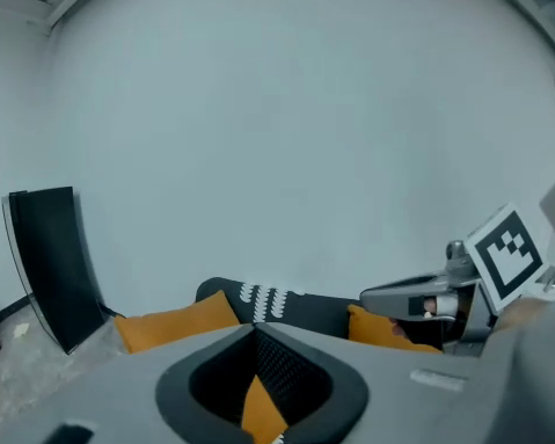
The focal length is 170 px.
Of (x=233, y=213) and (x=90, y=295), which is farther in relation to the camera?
(x=90, y=295)

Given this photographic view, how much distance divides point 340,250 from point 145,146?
898 mm

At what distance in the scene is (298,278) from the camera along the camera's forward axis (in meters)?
0.66

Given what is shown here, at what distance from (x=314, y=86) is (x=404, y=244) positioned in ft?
2.04

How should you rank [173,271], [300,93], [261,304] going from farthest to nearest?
1. [173,271]
2. [261,304]
3. [300,93]

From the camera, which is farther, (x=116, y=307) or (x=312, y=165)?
(x=116, y=307)

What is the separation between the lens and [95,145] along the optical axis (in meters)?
0.61

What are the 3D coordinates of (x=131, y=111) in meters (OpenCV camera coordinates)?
(-0.629, -0.532, 0.570)

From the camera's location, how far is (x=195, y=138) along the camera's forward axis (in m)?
0.58

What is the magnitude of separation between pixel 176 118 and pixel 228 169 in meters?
0.31

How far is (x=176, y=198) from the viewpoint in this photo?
642mm

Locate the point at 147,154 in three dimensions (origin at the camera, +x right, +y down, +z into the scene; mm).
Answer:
(-540, -308, 610)

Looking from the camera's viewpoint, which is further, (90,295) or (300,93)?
(90,295)

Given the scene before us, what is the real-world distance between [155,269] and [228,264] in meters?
0.42

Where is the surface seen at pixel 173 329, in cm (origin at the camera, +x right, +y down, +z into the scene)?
(-27.6, 29.3, 36.7)

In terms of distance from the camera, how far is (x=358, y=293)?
0.65 meters

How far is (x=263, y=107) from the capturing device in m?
0.55

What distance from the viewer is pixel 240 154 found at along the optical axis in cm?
58.8

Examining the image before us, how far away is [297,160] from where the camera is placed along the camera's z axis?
57.7 centimetres

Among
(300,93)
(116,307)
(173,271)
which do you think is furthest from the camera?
(116,307)

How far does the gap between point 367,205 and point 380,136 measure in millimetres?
233

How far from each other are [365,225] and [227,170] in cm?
51.8

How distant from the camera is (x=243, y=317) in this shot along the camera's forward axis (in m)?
0.62
